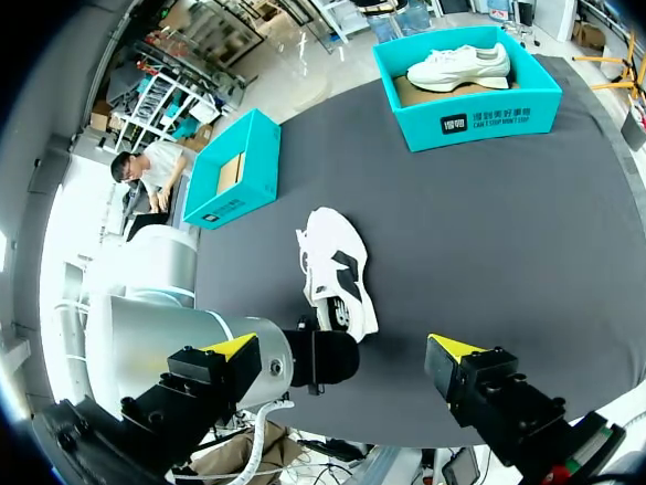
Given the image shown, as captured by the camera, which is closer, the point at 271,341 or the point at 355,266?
the point at 271,341

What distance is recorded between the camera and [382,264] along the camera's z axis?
46.0 cm

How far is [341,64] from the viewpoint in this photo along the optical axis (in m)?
1.910

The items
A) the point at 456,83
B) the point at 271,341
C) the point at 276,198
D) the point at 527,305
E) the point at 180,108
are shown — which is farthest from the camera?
the point at 180,108

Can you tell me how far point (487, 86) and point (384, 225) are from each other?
1.557ft

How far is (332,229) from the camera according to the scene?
0.464 m

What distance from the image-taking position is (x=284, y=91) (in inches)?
90.55

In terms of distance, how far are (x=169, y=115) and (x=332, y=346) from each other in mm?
4096

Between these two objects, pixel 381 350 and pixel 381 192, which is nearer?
pixel 381 350

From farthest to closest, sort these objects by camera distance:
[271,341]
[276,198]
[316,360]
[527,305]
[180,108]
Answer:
[180,108] > [276,198] > [527,305] > [316,360] > [271,341]

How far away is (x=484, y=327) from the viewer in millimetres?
324

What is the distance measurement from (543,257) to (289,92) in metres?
2.719

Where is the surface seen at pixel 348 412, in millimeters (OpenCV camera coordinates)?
(49, 384, 421)

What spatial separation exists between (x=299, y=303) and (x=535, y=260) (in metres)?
0.529

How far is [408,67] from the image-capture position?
49.5 cm

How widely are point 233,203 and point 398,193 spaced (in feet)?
1.564

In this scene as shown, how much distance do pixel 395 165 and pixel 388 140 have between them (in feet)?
0.251

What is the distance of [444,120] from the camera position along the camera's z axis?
1.187 feet

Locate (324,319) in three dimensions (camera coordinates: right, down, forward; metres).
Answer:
(0.001, 0.147, 0.425)

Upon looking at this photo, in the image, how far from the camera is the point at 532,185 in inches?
12.31

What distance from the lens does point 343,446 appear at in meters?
0.761

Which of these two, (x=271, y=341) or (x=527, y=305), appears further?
(x=527, y=305)

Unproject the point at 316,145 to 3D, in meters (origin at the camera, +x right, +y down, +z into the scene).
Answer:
(-0.023, -0.285, 0.640)
